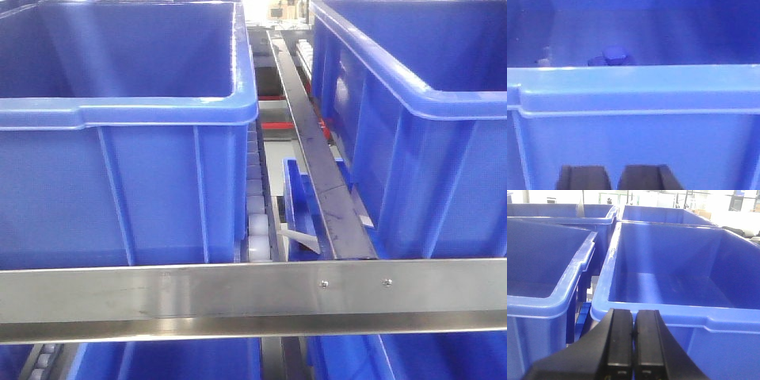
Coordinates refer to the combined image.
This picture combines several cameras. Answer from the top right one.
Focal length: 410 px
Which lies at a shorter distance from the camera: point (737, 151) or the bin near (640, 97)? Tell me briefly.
For point (737, 151) versus the bin near (640, 97), closer to the camera is the bin near (640, 97).
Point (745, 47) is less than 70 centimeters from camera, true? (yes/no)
yes
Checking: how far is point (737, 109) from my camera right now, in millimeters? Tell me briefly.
The distance between the lens and point (737, 109) is 199 millimeters.
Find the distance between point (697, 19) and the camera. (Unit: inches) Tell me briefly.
Relative to the camera, point (697, 19) sits at a depth of 23.8 inches.
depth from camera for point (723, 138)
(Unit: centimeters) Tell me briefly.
Point (723, 138) has a depth from the camera of 22.8 centimeters.
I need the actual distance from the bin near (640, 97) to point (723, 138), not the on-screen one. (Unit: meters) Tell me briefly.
The distance from the bin near (640, 97) to point (723, 138) is 0.062 meters.
